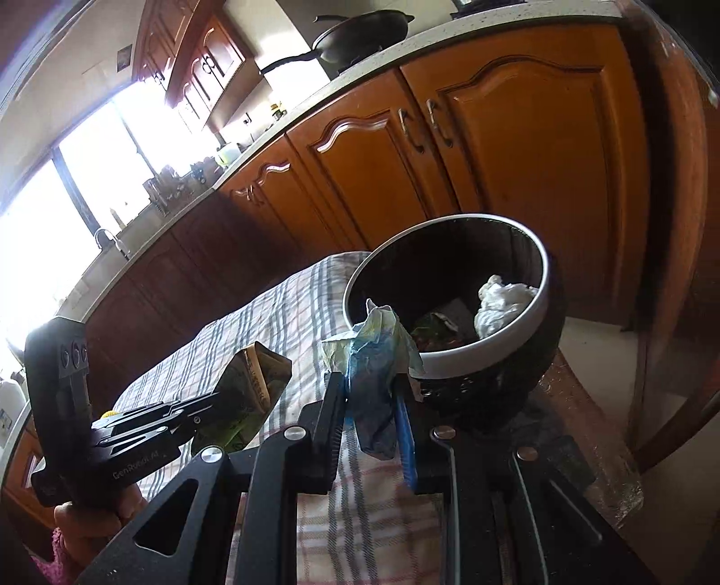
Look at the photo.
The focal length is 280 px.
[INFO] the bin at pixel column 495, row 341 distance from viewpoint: 17.1 centimeters
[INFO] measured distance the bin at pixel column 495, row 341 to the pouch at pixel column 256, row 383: 16.2 centimeters
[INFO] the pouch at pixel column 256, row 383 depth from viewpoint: 17.2 centimeters
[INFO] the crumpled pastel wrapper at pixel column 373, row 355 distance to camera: 12.1 centimeters
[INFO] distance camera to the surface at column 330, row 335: 28.0 centimeters
